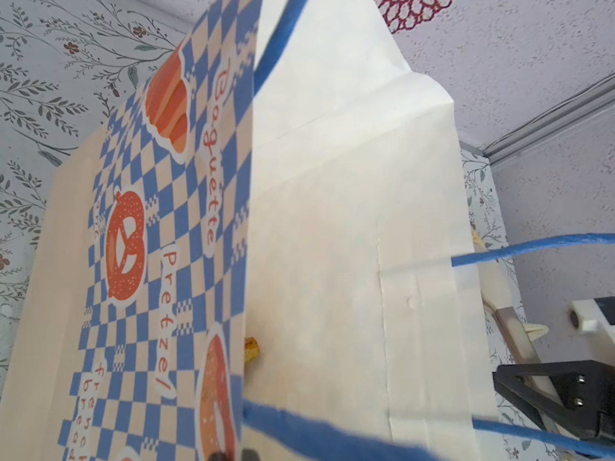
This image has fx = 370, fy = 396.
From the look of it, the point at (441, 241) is 26.7 cm from the camera.
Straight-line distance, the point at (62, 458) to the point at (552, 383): 44.0 cm.
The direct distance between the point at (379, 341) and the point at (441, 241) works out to 7.6 cm.
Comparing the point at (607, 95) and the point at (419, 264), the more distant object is the point at (607, 95).
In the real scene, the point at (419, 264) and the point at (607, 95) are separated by 70.0 cm, point to point.
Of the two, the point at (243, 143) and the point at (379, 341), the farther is the point at (379, 341).
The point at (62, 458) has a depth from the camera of 15.1 cm.
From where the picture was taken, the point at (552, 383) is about 40.6 cm away.
